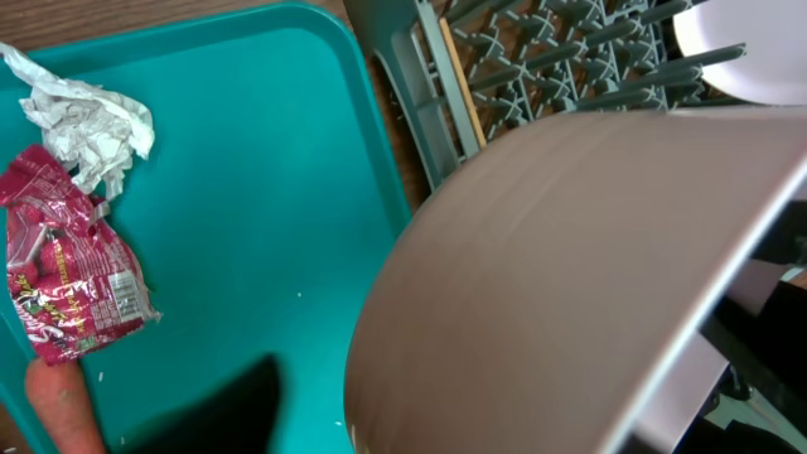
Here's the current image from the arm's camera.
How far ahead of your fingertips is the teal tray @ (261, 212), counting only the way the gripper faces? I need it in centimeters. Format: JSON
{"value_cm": 21.7}
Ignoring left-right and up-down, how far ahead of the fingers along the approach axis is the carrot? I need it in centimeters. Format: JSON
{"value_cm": 11.7}
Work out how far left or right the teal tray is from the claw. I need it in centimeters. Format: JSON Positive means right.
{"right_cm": -11.0}
